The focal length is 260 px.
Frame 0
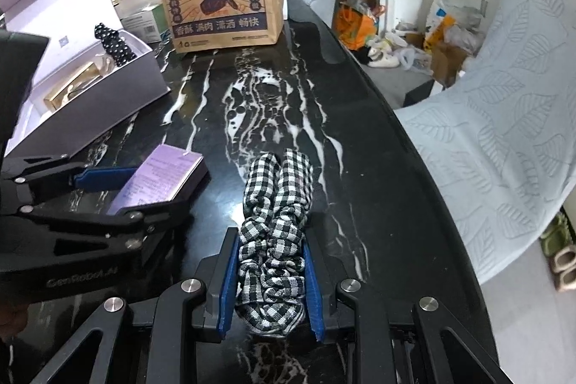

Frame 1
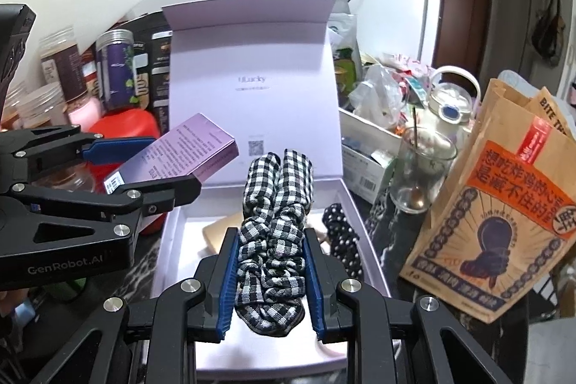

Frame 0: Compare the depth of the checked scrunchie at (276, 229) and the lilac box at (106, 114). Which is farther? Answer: It would be the lilac box.
